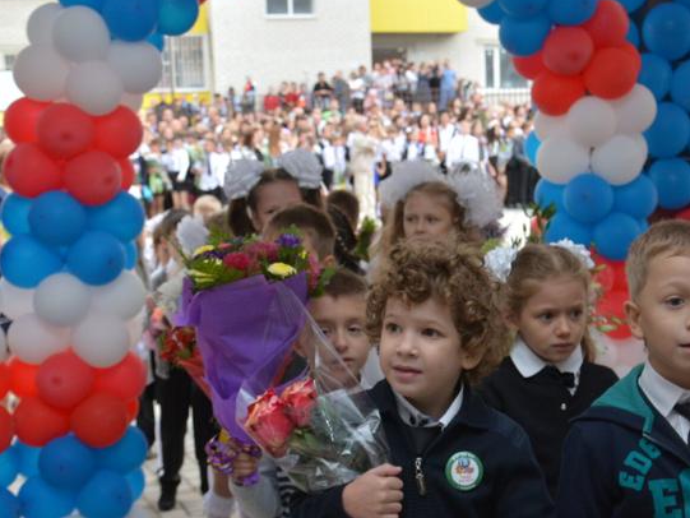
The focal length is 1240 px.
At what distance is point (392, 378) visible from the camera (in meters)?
2.50

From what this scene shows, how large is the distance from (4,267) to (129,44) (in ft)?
3.24

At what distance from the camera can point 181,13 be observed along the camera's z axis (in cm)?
492

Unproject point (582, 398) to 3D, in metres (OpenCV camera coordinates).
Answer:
(0.63, 0.37, 3.28)

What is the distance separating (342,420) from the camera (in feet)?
8.08

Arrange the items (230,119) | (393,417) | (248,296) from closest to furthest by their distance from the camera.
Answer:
(393,417) < (248,296) < (230,119)

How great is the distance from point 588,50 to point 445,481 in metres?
3.59

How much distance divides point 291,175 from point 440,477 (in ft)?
9.99

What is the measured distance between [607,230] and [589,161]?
335mm

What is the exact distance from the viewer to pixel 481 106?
95.9 feet

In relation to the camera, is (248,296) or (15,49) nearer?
(248,296)

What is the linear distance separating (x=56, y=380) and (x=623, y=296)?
2694 mm

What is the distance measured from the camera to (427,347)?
8.12 ft

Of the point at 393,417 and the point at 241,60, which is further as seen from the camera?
the point at 241,60

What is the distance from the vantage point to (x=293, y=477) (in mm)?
2535

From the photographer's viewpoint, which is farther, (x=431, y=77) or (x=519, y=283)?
(x=431, y=77)

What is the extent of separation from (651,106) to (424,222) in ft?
5.86

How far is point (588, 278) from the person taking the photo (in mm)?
3409

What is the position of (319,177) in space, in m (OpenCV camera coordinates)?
(-0.11, -0.36, 5.51)

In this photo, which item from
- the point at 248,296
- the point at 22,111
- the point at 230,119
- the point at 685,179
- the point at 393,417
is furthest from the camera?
the point at 230,119

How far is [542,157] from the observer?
5.94 m

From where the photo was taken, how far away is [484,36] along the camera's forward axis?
3435cm

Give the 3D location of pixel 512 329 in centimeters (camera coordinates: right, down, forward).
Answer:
(42, 18, 307)
